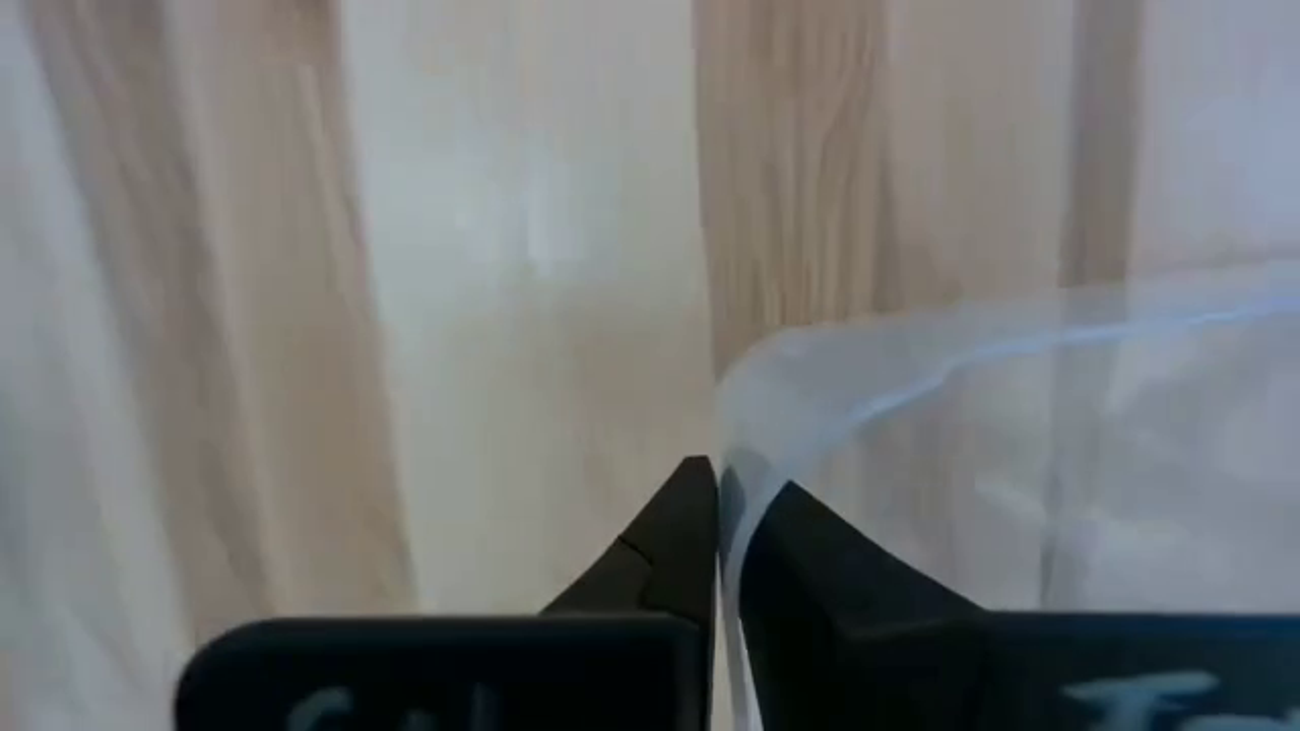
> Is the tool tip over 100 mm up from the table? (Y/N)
N
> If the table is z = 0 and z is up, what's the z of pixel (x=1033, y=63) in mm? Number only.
0
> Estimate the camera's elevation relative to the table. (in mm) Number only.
182
